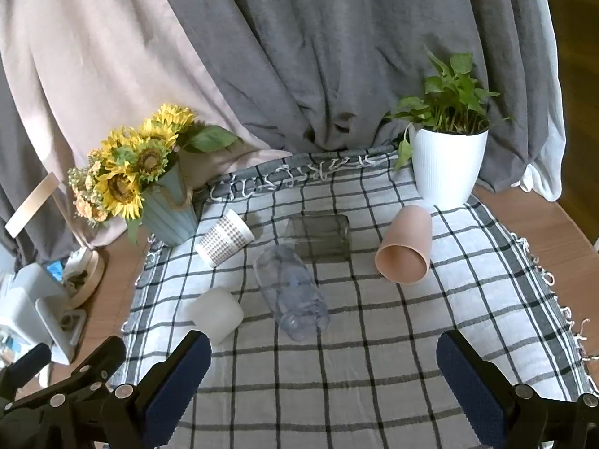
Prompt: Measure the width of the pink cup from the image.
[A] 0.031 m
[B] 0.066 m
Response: [B] 0.066 m

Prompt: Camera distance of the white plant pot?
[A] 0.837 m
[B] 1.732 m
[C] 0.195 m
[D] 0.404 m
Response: [D] 0.404 m

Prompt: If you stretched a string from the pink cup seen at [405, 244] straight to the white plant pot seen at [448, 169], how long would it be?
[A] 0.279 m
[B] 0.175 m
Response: [B] 0.175 m

